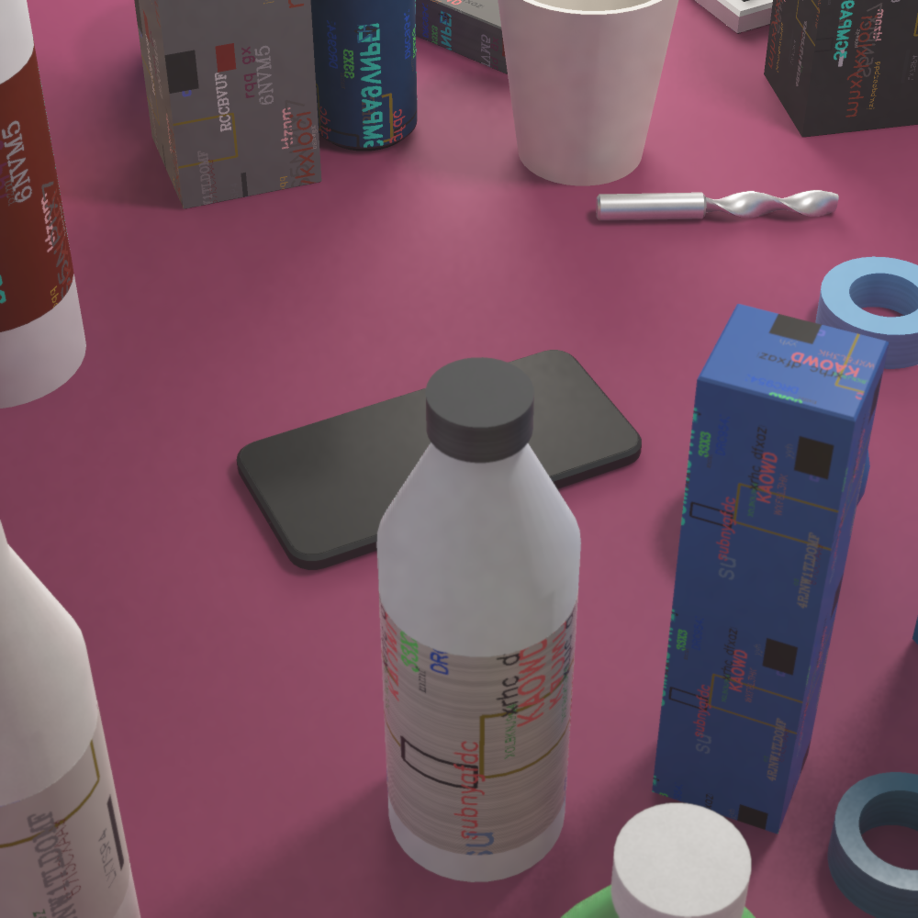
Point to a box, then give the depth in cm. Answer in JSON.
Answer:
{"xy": [762, 558], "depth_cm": 55.3}

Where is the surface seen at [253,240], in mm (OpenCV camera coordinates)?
(-97, -104, 887)

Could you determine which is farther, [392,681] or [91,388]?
[91,388]

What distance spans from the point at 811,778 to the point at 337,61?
1.436ft

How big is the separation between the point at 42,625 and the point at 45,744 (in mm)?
32

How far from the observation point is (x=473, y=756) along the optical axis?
57.4 cm

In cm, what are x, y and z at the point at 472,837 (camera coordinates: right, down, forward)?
(0.4, 12.2, 60.2)

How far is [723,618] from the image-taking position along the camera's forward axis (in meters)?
0.576

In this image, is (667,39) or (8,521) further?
(667,39)

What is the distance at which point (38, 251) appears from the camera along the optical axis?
76.1cm

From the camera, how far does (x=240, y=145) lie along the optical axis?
2.929ft

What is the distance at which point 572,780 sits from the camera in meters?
0.649

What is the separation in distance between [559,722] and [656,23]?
400 mm

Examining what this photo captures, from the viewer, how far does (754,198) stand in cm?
89.4

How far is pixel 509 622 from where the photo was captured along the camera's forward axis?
535mm

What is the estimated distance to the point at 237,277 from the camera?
86.5cm

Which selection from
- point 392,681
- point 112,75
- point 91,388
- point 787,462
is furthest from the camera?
point 112,75

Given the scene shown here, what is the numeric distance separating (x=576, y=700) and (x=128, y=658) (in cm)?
16.7
